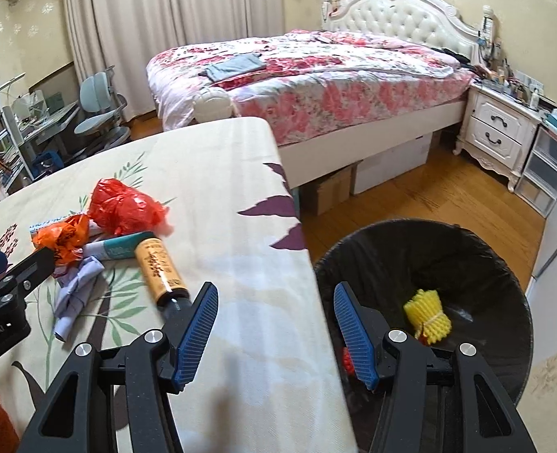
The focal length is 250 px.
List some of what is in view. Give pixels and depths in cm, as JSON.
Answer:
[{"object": "bin", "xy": [480, 255], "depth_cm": 23.4}]

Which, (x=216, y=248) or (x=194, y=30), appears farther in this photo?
(x=194, y=30)

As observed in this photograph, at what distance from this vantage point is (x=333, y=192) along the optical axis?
103.5cm

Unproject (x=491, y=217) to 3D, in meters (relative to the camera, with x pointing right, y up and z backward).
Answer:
(1.132, 0.047, -0.983)

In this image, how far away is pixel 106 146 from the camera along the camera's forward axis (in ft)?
6.04

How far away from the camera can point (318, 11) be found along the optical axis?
211.1 cm

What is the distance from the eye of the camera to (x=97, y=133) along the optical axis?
1.90 metres

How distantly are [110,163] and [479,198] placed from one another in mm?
1596

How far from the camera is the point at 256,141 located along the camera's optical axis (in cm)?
30.0

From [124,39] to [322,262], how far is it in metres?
2.87

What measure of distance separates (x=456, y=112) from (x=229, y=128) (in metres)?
1.55

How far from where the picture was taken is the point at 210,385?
11.4 cm

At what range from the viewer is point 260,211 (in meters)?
0.21

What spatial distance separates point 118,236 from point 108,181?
0.06 m

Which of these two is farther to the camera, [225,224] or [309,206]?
[309,206]

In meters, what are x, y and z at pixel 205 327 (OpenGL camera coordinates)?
(-0.031, -0.043, -0.097)

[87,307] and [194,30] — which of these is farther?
[194,30]

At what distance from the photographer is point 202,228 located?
196 millimetres
